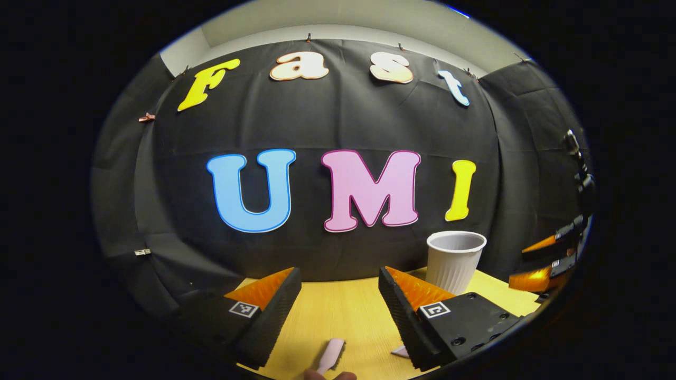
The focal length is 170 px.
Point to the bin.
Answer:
(454, 260)

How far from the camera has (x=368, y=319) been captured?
0.394m

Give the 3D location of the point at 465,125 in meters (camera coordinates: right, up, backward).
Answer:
(0.548, 0.338, -0.518)

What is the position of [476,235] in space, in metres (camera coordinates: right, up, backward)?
(0.512, -0.174, -0.451)

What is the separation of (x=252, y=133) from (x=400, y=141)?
49.4 centimetres

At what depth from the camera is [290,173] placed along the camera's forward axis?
0.508m

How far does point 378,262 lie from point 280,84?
84.7 centimetres

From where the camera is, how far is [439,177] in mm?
554

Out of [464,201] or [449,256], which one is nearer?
[449,256]

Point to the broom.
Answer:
(330, 356)

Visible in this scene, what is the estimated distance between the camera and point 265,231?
527 mm

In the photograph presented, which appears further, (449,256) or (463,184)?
(463,184)

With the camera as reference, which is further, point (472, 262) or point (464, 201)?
point (464, 201)

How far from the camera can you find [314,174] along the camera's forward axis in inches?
20.31

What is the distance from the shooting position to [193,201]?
1.566 ft

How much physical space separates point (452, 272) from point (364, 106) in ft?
2.254

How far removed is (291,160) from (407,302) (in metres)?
0.497

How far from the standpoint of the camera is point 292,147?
49.1 cm

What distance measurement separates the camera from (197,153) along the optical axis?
45.0 centimetres
